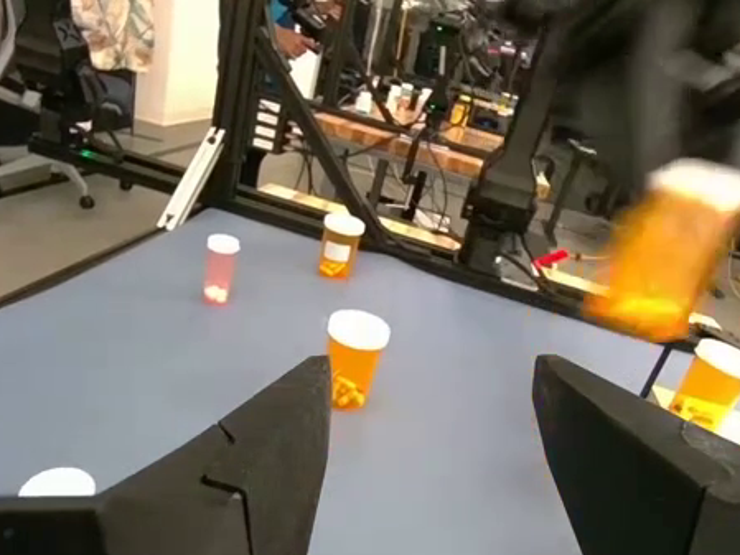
(1) Please say whether the white cap at column 224, row 244 lies to the right of the robot's hand. (Y/N)
Solution: N.
(2) How far ahead of your fingertips is the white cap at column 224, row 244, counting only the way the gripper faces? Answer in inches. Number only.
Solution: 14.6
